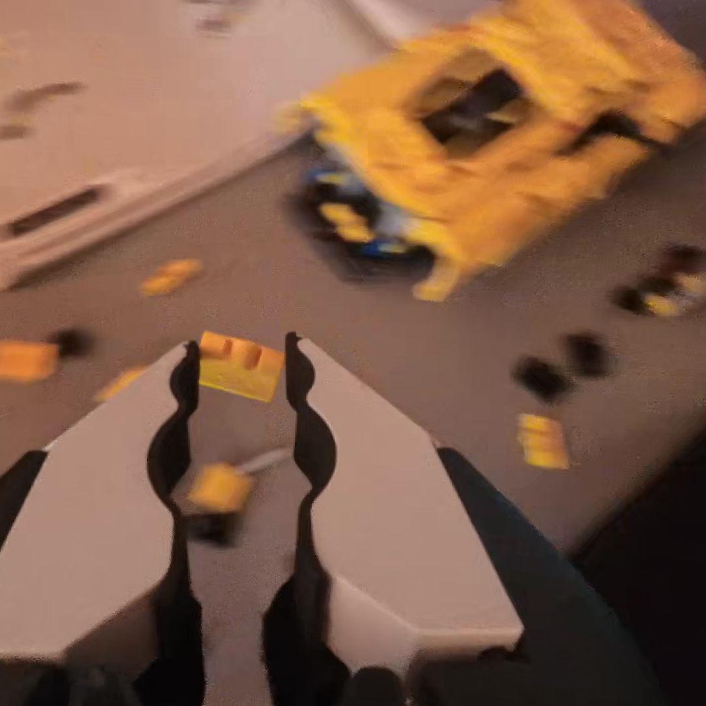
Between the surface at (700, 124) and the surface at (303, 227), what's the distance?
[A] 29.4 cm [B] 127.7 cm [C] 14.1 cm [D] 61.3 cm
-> [A] 29.4 cm
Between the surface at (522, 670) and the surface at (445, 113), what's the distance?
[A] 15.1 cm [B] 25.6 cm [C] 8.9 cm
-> [B] 25.6 cm
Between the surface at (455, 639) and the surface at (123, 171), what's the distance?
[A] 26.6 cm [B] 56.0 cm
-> [A] 26.6 cm
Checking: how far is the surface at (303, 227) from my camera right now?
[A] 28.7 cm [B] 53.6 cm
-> [A] 28.7 cm
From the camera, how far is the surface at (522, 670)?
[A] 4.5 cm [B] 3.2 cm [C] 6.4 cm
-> [C] 6.4 cm
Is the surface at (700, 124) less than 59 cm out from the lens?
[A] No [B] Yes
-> [B] Yes
